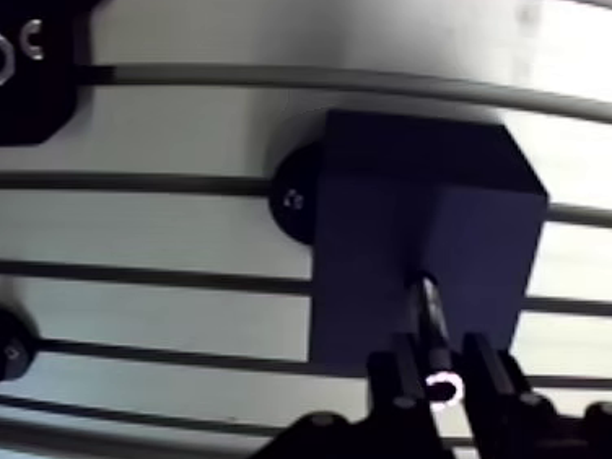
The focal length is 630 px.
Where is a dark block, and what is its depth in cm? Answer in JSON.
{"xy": [433, 199], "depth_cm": 19.2}
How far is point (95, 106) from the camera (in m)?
0.248
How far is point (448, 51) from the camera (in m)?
0.230
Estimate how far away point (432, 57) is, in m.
0.232
